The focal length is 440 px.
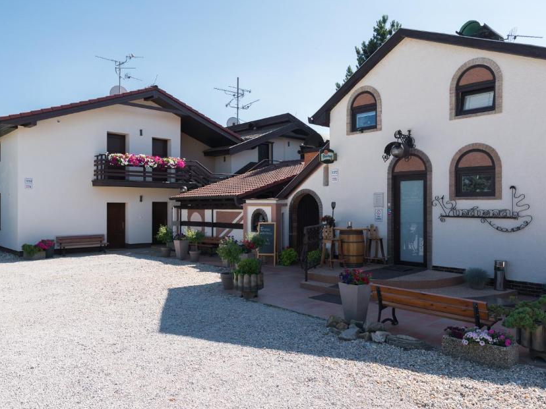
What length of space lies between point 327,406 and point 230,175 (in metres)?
17.2

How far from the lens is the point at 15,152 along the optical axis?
1678 cm

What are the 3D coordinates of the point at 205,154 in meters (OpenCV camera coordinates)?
(-3.45, -2.57, 22.84)

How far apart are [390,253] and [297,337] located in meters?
5.31

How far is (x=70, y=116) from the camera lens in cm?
1763

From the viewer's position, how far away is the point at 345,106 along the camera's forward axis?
1229 cm

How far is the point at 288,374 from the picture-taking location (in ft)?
16.6

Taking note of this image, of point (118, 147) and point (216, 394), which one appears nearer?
point (216, 394)

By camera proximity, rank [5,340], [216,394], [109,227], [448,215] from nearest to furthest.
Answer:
[216,394] → [5,340] → [448,215] → [109,227]

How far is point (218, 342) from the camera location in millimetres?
6285

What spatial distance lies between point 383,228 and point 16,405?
8783 millimetres

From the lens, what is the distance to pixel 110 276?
39.9ft

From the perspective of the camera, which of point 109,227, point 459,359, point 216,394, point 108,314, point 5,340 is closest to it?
point 216,394

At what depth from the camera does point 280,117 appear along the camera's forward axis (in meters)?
22.6

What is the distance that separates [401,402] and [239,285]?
5.30 metres

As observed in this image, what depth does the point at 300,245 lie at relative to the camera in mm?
13998

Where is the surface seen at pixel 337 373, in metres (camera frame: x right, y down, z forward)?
(0.75, 1.94, 5.05)

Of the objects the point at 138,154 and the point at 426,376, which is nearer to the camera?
the point at 426,376

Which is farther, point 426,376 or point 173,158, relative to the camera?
point 173,158

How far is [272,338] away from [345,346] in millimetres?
1072

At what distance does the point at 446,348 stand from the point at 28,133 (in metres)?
16.4

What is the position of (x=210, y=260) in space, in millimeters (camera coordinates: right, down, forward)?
(-2147, 1941, 15442)

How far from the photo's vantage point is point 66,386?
15.8ft
